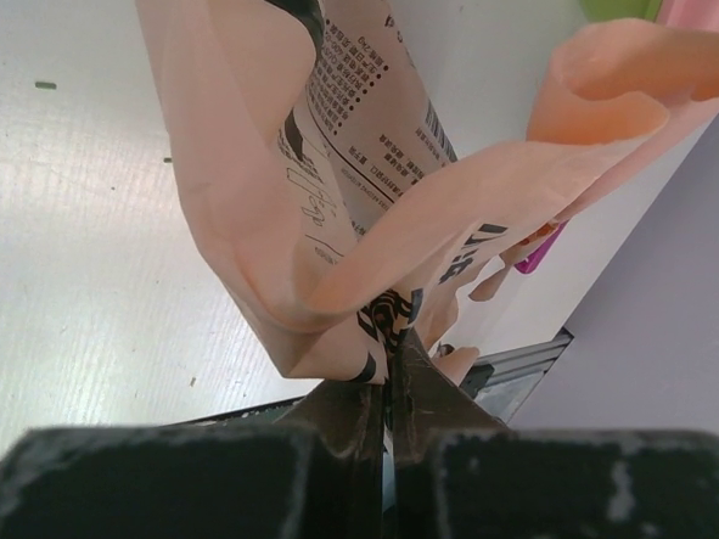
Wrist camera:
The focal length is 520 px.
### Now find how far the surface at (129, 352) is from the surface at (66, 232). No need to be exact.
The distance is about 98 mm.

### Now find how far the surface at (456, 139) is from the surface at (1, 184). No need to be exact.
The distance is about 269 mm.

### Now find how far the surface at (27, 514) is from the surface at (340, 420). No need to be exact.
The distance is about 50 mm.

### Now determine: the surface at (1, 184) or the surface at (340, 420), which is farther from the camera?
The surface at (1, 184), I'd say.

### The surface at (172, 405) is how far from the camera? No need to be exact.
I'd estimate 383 mm.

